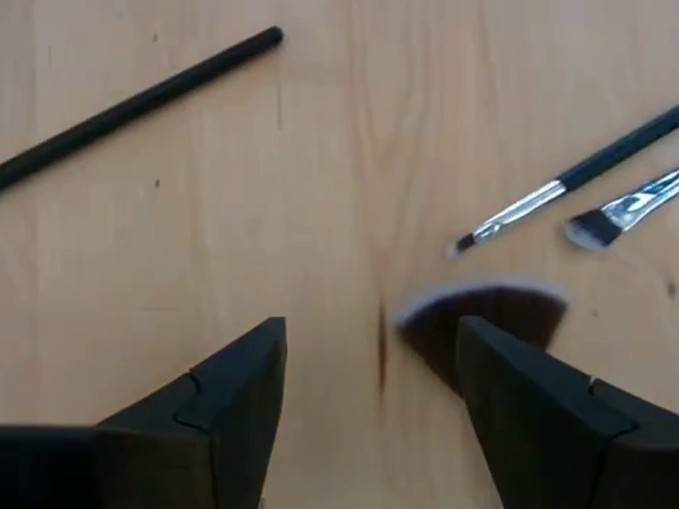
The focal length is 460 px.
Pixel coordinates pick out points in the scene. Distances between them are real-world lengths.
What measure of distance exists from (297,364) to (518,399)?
8.5 cm

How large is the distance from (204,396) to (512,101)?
0.472ft

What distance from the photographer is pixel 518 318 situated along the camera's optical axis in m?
0.144

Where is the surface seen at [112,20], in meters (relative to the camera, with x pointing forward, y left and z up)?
(0.149, 0.076, 0.078)

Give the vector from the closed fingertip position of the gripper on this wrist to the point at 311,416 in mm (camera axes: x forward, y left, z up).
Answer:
(31, 13, -30)

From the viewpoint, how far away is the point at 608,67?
0.545ft

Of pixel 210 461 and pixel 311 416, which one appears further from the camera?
pixel 311 416

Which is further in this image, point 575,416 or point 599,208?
point 599,208

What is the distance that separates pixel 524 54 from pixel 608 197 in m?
0.058

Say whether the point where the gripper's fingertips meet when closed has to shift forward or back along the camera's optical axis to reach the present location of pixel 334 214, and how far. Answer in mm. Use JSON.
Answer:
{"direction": "forward", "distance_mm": 40}

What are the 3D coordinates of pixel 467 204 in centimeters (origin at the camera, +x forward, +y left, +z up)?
(15.2, -4.2, 1.6)

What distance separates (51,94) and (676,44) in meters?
0.219

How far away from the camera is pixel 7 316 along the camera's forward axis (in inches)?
5.48

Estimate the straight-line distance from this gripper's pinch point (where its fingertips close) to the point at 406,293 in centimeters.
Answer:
4.2

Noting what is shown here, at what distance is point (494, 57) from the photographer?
16.2 centimetres

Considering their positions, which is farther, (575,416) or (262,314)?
(262,314)

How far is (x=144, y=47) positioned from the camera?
15.0 cm

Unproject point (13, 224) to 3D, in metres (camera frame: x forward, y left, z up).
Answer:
(0.141, 0.105, 0.010)

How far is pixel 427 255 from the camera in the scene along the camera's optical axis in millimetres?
148

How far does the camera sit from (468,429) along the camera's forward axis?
85mm

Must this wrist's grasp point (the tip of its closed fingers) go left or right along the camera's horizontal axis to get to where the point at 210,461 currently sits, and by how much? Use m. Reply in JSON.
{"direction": "left", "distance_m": 0.021}

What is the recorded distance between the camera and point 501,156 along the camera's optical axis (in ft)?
0.516

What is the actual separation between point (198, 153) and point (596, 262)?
0.133 meters

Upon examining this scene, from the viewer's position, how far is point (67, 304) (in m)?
0.141

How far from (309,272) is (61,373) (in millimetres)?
83
